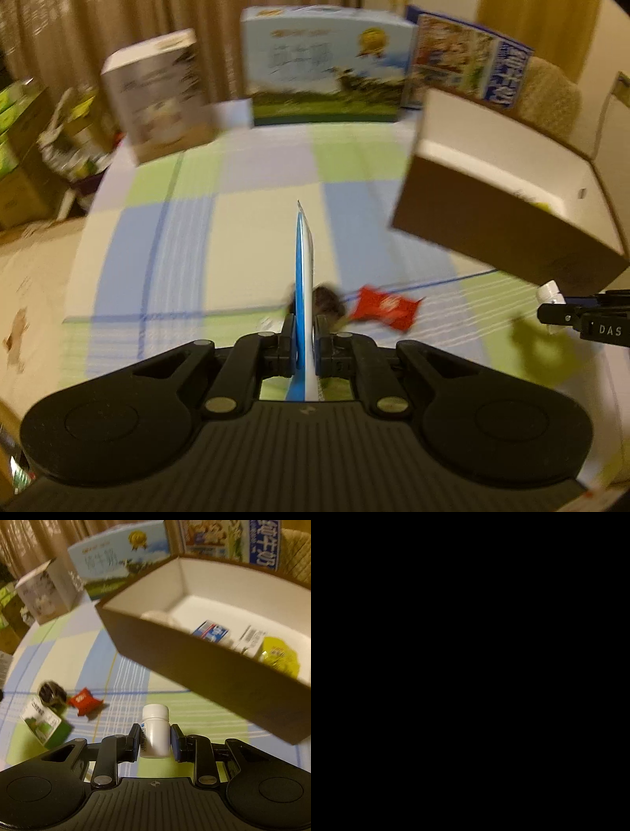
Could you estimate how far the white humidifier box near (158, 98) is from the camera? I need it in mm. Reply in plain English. Close to 348 millimeters.
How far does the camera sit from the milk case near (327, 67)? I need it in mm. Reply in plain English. Estimated at 405 millimeters.
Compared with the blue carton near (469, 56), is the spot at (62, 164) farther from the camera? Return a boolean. true
